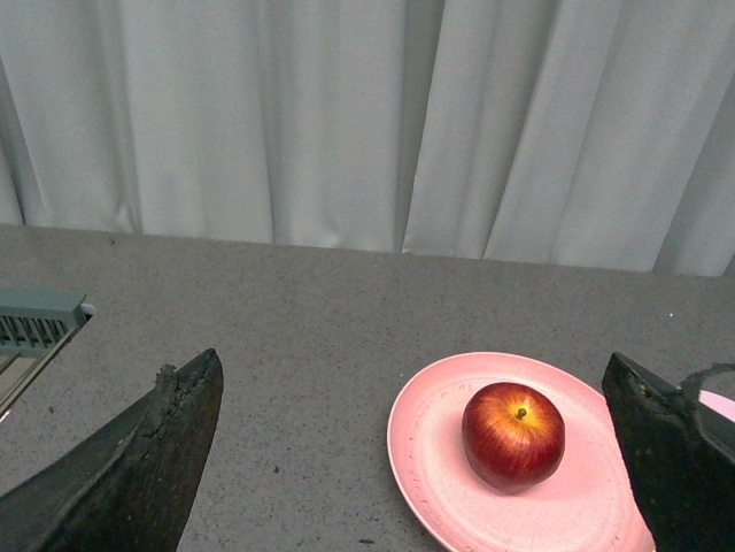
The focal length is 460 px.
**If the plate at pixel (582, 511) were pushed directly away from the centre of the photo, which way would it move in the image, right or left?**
Right

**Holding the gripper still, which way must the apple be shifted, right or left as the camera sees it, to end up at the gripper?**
Left

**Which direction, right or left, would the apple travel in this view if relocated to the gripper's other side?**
Left

